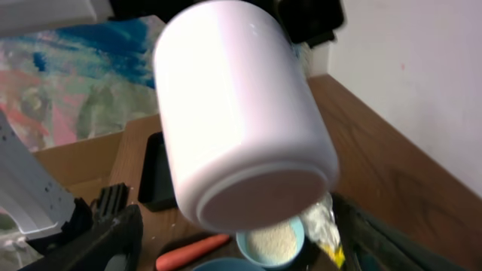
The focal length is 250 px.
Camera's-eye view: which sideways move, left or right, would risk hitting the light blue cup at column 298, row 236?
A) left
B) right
B) right
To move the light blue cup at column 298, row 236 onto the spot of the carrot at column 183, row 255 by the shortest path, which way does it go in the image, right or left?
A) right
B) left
B) left
